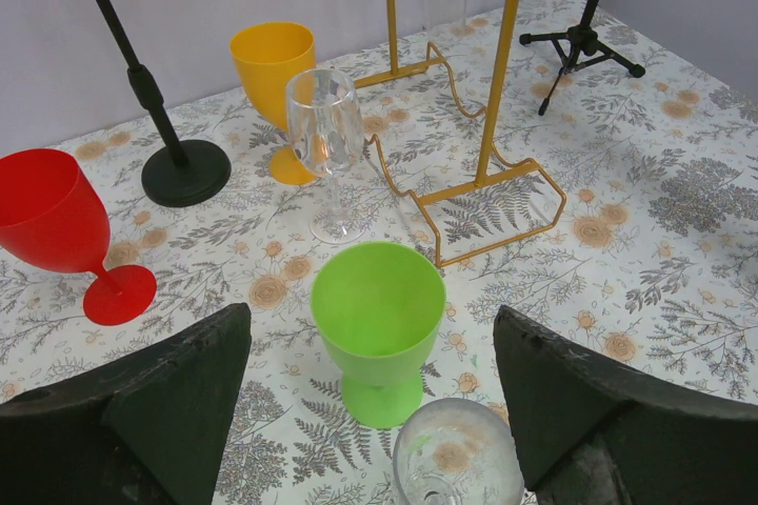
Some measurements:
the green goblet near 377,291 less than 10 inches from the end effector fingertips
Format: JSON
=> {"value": true}
